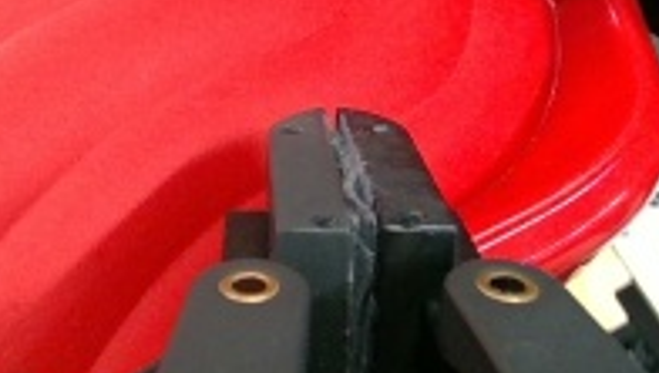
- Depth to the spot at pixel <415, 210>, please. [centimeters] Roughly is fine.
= 8
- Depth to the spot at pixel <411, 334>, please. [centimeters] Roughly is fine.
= 8
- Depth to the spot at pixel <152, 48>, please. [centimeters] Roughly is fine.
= 12
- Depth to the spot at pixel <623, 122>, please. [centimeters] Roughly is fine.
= 14
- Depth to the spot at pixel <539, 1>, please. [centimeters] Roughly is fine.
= 16
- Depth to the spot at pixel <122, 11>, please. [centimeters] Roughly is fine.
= 12
